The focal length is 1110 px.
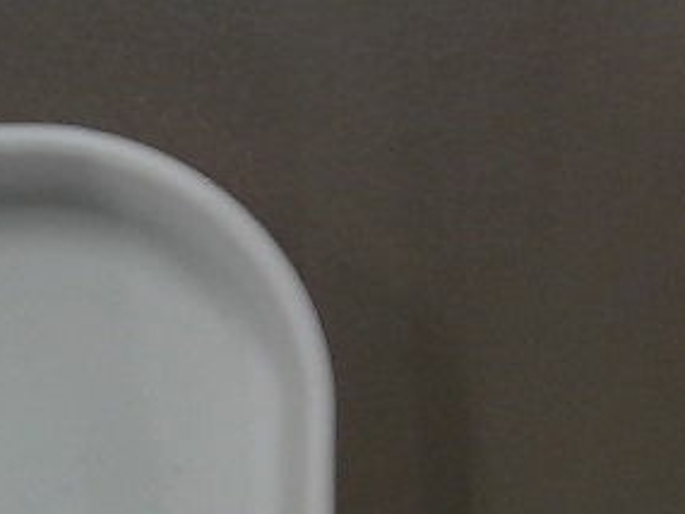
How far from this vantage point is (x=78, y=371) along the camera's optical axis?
13.6cm

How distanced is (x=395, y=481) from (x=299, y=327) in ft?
0.08

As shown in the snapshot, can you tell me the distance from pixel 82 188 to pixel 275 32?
3.0cm

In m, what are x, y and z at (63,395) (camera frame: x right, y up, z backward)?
(-0.035, -0.017, -0.136)

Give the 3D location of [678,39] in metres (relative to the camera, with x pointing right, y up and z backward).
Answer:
(0.041, 0.027, -0.144)

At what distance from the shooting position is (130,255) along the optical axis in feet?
0.45

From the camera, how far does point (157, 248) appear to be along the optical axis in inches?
5.38

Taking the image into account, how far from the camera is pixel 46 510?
0.14 meters

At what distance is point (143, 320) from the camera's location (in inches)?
5.37

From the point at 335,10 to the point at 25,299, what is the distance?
51mm

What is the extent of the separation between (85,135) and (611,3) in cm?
6.6

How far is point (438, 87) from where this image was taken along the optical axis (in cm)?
14.1

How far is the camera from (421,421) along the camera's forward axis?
0.15 m

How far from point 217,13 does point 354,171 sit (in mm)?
25

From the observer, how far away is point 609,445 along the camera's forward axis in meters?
0.15

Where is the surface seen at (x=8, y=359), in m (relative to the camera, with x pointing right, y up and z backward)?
(-0.041, -0.013, -0.134)

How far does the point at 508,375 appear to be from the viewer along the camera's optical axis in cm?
14.7

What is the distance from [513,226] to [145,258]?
47mm
